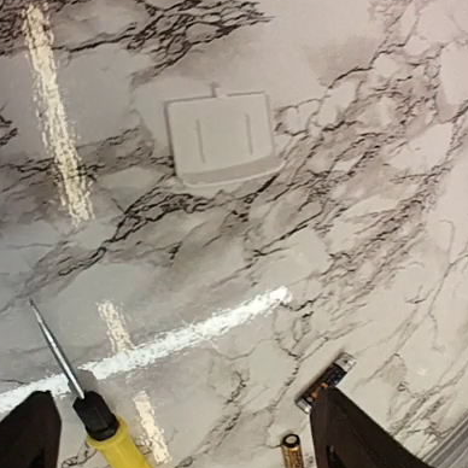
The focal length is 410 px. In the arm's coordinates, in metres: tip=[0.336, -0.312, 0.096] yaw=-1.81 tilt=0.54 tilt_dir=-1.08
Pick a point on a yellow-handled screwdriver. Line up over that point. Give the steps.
Yellow-handled screwdriver: at (104, 436)
Spot straight below the gripper: (112, 321)
Error right in the image ≈ -0.010 m
Error up in the image ≈ -0.047 m
Image right, in the arm's axes = (cos(yaw), sin(yaw)) = (cos(-1.81), sin(-1.81)) = (-0.237, -0.972)
Image up, in the arm's axes = (-sin(yaw), cos(yaw)) = (0.972, -0.237)
Move = error right × image right + error up × image up = -0.010 × (-0.237, -0.972) + (-0.047) × (0.972, -0.237) = (-0.043, 0.021) m
New position = tip + move = (0.336, -0.312) + (-0.043, 0.021) = (0.293, -0.291) m
Length of the move = √((-0.043)² + 0.021²) = 0.048 m
Lined up before the move (within 0.02 m)? 0.048 ≥ 0.02, so no
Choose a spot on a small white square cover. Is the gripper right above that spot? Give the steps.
Small white square cover: at (222, 140)
Spot straight below the gripper: (112, 321)
Error right in the image ≈ 0.049 m
Error up in the image ≈ 0.073 m
Image right, in the arm's axes = (cos(yaw), sin(yaw)) = (cos(-1.81), sin(-1.81)) = (-0.237, -0.972)
Image up, in the arm's axes = (-sin(yaw), cos(yaw)) = (0.972, -0.237)
Move = error right × image right + error up × image up = 0.049 × (-0.237, -0.972) + 0.073 × (0.972, -0.237) = (0.059, -0.065) m
New position = tip + move = (0.336, -0.312) + (0.059, -0.065) = (0.395, -0.377) m
Length of the move = √(0.059² + (-0.065)²) = 0.088 m
Lined up (within 0.02 m)? 0.088 ≥ 0.02, so no
